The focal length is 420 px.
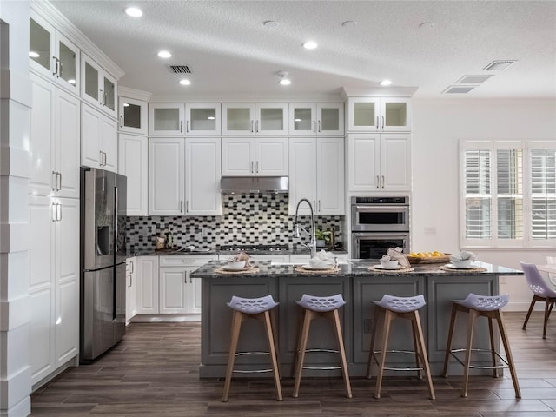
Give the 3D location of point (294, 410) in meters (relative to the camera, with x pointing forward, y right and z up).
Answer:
(2.83, 0.11, -1.36)

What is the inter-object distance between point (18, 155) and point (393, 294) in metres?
2.92

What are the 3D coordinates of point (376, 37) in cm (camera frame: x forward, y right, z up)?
(375, 88, 152)

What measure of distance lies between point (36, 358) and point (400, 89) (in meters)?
4.71

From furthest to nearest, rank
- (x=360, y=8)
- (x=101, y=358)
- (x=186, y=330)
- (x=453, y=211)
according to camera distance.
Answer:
(x=453, y=211)
(x=186, y=330)
(x=101, y=358)
(x=360, y=8)

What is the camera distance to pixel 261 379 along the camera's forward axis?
3371 mm

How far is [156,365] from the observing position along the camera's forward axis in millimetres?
3734

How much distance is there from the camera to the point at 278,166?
5500 millimetres

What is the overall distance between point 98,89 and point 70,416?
2.96 meters

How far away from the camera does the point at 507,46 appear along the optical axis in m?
3.94

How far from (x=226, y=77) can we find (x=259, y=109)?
798 mm

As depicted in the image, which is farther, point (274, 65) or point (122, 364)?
point (274, 65)

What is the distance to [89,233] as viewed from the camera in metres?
3.72

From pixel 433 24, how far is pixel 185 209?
356 centimetres

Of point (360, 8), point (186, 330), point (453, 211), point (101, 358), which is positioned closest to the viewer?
point (360, 8)

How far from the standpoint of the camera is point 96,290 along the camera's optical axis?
381 centimetres

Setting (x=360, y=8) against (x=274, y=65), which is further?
(x=274, y=65)

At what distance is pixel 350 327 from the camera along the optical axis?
135 inches

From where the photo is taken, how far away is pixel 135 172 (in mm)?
5375

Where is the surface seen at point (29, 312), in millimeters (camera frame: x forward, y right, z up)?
(2889, -1707, -712)

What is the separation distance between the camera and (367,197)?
5277 mm

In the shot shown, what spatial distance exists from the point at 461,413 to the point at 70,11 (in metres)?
4.08

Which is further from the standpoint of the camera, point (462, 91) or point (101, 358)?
point (462, 91)
